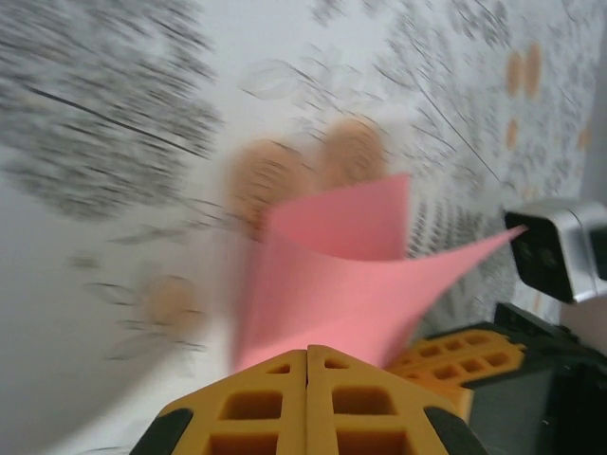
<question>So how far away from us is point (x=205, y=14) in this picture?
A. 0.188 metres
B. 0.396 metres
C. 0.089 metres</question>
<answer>C</answer>
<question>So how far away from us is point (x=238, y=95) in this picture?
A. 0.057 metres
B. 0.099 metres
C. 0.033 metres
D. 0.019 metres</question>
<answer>B</answer>
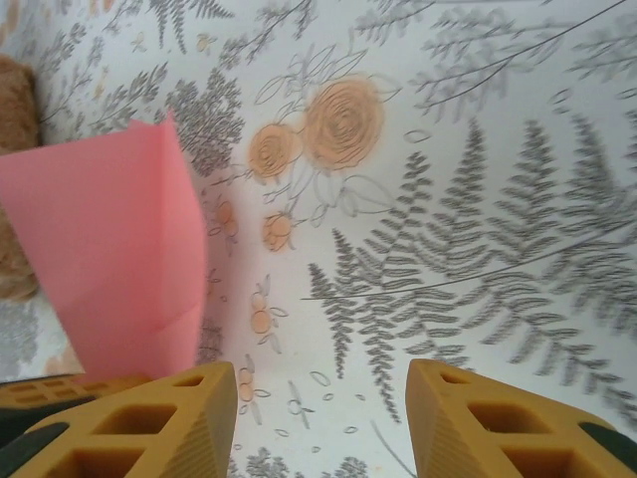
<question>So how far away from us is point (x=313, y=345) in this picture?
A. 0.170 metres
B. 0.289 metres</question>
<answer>A</answer>
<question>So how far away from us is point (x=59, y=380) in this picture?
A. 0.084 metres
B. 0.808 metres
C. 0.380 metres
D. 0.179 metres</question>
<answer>D</answer>
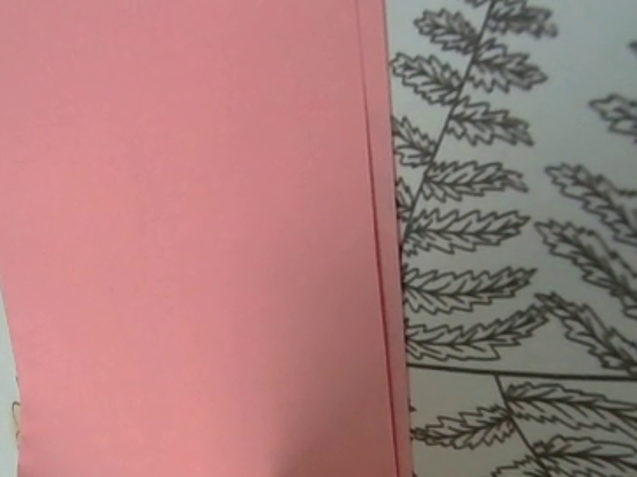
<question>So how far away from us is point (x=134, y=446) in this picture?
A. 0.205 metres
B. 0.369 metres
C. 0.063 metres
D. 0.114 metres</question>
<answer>D</answer>
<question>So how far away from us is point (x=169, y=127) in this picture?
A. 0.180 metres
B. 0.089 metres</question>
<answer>B</answer>
